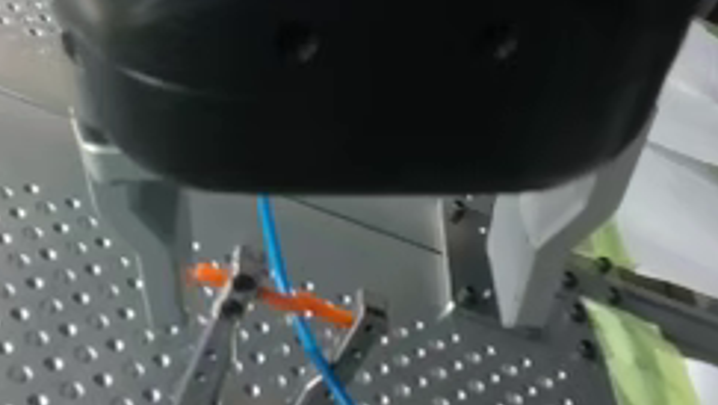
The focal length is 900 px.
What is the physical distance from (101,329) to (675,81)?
2.614ft

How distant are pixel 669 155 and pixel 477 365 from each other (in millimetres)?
399

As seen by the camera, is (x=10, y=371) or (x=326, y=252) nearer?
(x=10, y=371)

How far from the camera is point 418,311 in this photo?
1.513 feet

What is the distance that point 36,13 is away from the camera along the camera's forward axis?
537 mm

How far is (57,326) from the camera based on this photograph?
35.3cm

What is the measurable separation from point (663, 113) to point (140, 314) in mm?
636

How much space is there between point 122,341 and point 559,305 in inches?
10.41

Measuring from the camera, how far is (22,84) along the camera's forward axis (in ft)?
1.554

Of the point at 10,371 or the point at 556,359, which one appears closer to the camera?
the point at 10,371

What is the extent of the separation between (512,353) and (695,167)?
388 millimetres

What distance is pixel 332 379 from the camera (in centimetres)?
17.9

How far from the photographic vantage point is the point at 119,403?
33.8cm

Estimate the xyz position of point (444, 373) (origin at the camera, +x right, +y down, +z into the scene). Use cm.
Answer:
(4.1, 8.3, 43.3)

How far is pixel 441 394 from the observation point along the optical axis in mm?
419

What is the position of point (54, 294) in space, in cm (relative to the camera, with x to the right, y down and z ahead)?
(-12.7, 3.8, 36.5)

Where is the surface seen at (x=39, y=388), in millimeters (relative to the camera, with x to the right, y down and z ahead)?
(-120, 70, 325)

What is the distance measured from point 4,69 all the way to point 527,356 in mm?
317

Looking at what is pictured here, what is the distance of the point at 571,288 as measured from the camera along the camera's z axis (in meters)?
0.540

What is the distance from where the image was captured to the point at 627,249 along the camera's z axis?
0.609m
